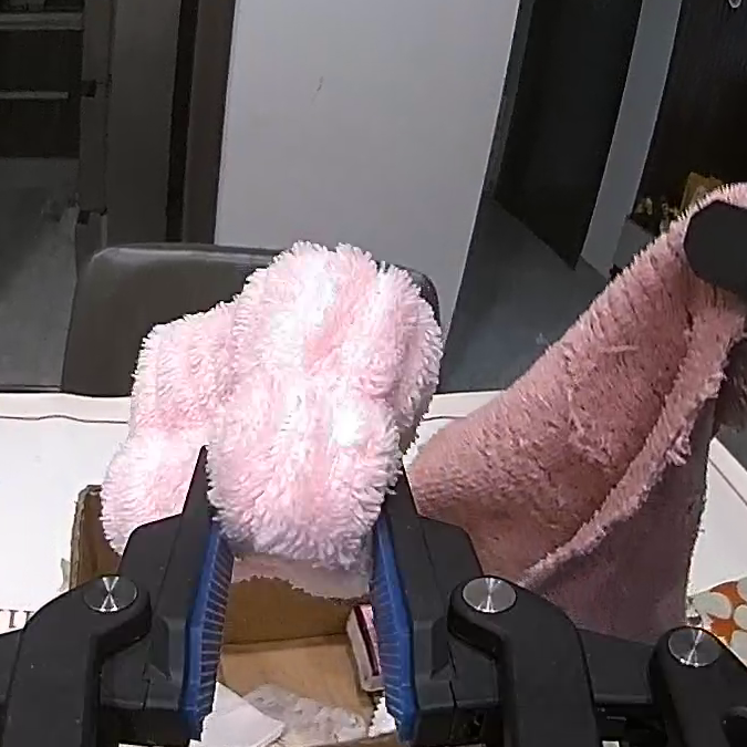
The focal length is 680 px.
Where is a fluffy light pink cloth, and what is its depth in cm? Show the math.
Location: (302, 384)
Endpoints: (234, 552), (323, 247)
Size in pixels = √((323 − 234)² + (552 − 247)²) = 318 px
Physical size ≈ 4.9 cm
Depth = focal length × physical size / size in pixels = 680 × 4.9 / 318 = 10.5 cm
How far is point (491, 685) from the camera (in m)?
0.065
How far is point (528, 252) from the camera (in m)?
3.010
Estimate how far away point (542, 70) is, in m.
3.149
